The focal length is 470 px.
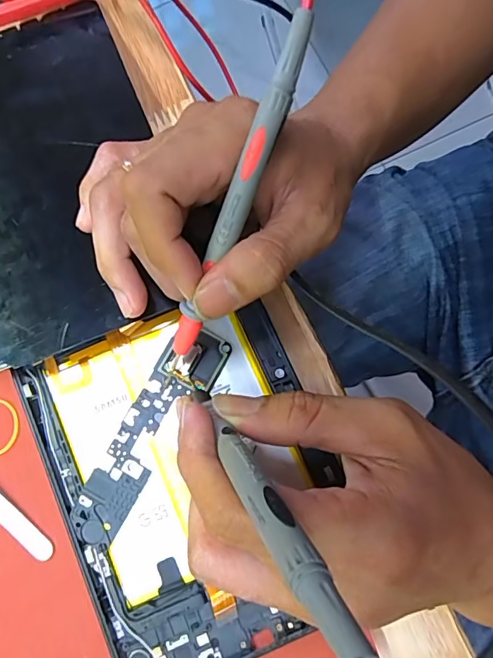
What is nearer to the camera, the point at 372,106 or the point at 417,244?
the point at 372,106

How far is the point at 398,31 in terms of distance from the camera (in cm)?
28.6

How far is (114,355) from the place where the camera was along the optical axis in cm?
22.5

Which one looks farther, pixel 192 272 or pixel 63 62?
pixel 63 62

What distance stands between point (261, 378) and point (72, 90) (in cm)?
18.8

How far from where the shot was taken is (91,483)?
0.209 meters

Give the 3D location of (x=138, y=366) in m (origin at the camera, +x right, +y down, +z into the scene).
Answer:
(-0.052, 0.018, 0.224)

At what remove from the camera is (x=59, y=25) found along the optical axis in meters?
0.285

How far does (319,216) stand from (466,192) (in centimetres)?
26.8

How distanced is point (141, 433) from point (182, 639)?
3.59 inches

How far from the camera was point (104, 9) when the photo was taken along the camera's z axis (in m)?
0.290

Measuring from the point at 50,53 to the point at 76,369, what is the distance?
0.185 meters

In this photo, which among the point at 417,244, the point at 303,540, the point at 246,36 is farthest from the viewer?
the point at 246,36

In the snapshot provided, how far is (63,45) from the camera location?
27.5 centimetres

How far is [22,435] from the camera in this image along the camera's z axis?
218mm

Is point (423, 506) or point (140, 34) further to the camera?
point (140, 34)

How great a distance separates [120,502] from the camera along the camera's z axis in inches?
8.18

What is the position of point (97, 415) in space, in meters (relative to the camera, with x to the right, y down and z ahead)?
(-0.070, 0.041, 0.216)

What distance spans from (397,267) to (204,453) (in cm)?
27.2

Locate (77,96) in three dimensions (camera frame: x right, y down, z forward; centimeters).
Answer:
(-9.3, -12.6, 26.0)

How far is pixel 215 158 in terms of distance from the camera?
6.64 inches

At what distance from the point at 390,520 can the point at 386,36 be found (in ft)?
0.882

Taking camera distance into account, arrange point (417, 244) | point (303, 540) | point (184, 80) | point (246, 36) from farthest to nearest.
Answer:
point (246, 36) > point (417, 244) > point (184, 80) > point (303, 540)
